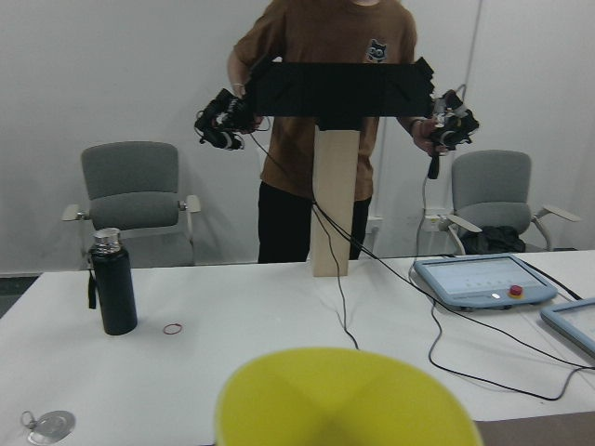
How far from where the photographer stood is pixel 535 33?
199.9cm

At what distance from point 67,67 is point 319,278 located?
1485 mm

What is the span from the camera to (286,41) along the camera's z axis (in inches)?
45.53

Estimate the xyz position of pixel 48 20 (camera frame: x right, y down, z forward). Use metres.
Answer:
(-0.984, -0.807, 1.696)

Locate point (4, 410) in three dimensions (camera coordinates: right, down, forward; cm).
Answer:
(-43.4, 27.4, 63.3)

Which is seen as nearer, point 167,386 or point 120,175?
point 167,386

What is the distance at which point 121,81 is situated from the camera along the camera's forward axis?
1836 millimetres

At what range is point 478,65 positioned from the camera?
2031 millimetres

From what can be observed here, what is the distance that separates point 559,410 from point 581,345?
0.684 ft

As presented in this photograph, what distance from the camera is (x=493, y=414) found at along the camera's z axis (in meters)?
0.647

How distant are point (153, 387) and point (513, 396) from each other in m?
0.574

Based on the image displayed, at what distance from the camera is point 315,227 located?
3.230 feet

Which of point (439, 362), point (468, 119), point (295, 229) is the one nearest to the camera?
point (439, 362)

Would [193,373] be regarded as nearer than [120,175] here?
Yes

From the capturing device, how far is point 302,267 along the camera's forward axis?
41.71 inches

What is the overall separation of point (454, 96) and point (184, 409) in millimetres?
985

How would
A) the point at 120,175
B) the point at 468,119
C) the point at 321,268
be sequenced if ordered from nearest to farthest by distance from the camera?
the point at 321,268, the point at 468,119, the point at 120,175

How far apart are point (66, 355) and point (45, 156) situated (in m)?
1.467

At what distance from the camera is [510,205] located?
2.351 meters

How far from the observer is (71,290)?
0.945 meters

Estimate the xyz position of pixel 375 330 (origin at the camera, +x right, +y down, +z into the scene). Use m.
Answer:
(0.151, 0.205, 0.838)

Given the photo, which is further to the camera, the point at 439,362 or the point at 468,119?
the point at 468,119

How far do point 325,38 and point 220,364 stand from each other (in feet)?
2.708
